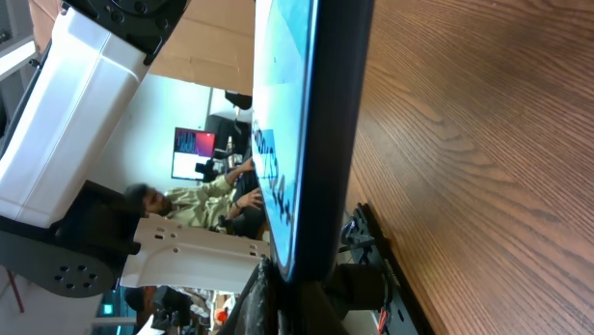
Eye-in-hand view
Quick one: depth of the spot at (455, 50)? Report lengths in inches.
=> 16.2
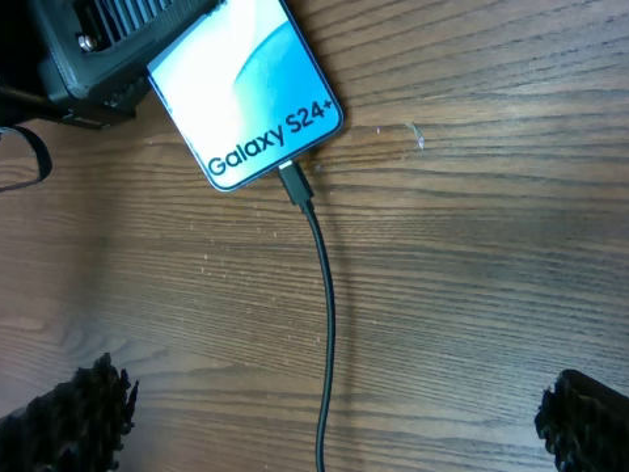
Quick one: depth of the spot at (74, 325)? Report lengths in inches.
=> 16.6
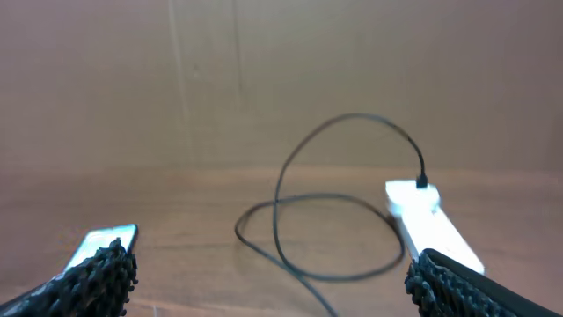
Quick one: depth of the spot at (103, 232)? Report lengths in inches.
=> 17.4
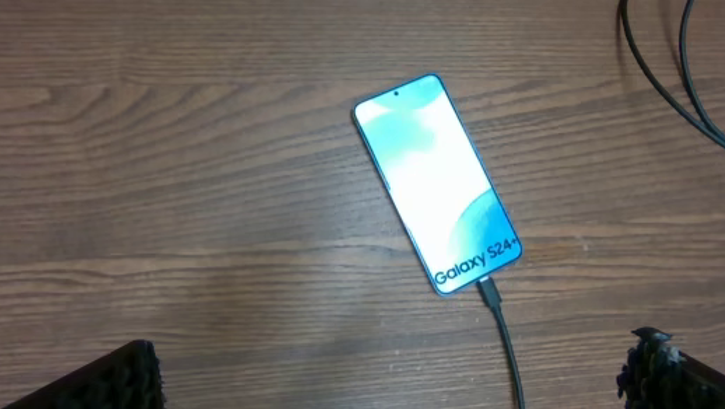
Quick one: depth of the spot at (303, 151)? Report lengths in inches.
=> 13.5
